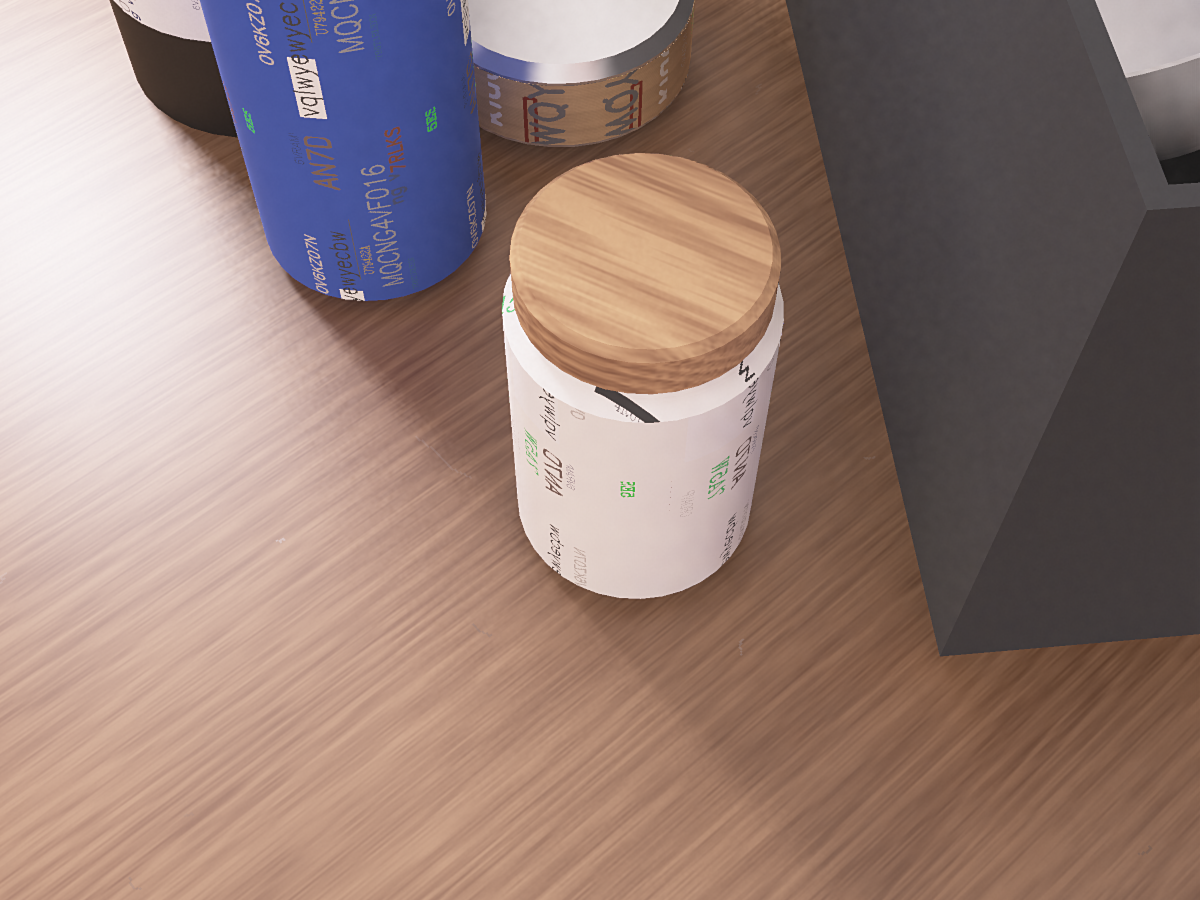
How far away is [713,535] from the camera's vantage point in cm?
37.0

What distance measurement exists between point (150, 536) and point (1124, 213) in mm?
265

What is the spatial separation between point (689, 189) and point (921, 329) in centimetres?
8.5

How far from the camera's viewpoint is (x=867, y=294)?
1.413 feet

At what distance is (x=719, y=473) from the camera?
34.4 centimetres

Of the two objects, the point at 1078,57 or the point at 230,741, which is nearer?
the point at 1078,57

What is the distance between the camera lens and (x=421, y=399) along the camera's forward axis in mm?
426

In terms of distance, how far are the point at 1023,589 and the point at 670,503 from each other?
0.087 meters

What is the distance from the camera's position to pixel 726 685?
0.379 meters

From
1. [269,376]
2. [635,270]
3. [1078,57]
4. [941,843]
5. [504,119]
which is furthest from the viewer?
[504,119]

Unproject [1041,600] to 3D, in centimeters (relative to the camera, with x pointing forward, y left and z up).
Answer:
(36.1, -10.6, -3.6)

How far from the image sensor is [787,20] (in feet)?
1.672

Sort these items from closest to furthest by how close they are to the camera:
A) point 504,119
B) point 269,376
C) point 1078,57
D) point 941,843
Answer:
point 1078,57, point 941,843, point 269,376, point 504,119

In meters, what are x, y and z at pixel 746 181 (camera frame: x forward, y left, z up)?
(0.470, -0.046, 0.084)

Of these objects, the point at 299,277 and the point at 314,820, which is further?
the point at 299,277

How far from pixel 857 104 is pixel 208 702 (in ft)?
0.788

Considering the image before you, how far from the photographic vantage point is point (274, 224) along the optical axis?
1.392 ft

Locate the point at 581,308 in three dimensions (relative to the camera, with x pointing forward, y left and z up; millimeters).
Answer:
(307, 4, 29)

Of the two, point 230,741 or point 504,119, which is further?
point 504,119

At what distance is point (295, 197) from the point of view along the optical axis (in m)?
0.404

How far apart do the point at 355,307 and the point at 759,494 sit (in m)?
0.132

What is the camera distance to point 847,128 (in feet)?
1.441

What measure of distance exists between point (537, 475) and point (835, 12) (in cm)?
18.2
